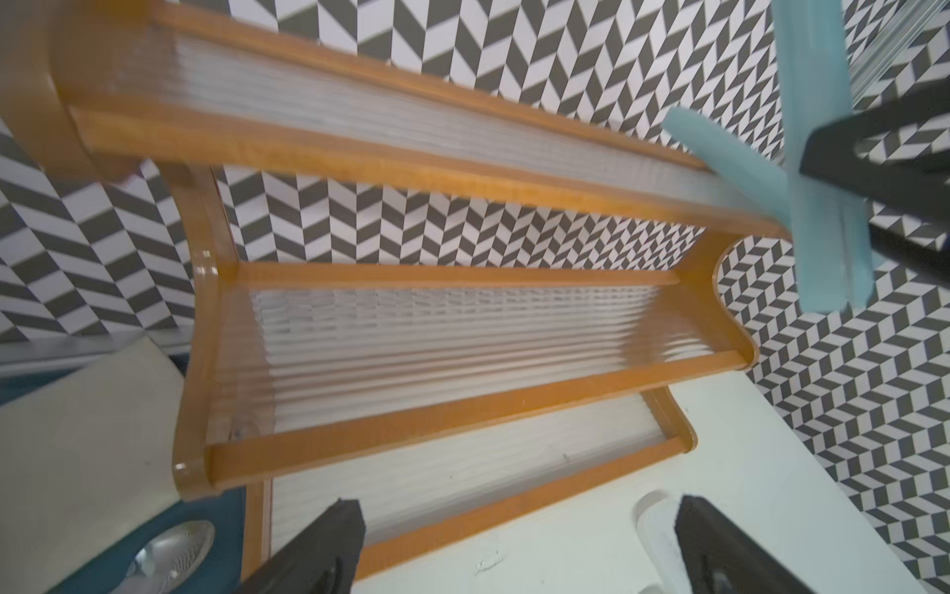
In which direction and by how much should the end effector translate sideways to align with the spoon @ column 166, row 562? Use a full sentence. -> Relative to the jaws, the side-to-side position of the spoon @ column 166, row 562 is 23.3 centimetres left.
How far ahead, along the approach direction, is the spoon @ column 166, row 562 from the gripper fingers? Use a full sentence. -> For the fingertips to be even with the spoon @ column 166, row 562, the arm must advance 7.1 centimetres.
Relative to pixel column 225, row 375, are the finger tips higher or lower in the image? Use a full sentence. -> In the image, the finger tips appear lower than pixel column 225, row 375.
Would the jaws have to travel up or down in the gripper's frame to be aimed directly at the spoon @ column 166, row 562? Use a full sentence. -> In the gripper's frame, pointing straight at the spoon @ column 166, row 562 requires the gripper to move down.
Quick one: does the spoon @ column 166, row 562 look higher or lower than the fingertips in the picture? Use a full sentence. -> In the picture, the spoon @ column 166, row 562 appears lower than the fingertips.
